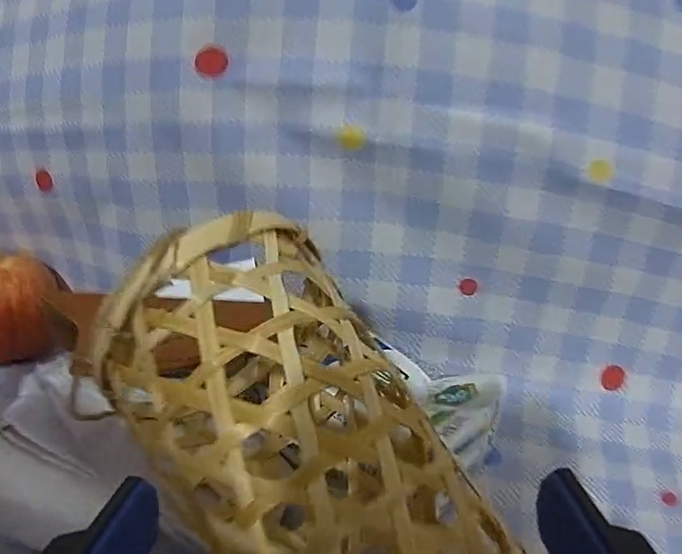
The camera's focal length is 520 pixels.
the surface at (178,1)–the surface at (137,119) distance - 6.2cm.
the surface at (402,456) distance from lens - 12.1cm.
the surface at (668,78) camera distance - 18.6cm.
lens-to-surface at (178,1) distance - 20.9cm.
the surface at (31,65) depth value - 23.5cm.
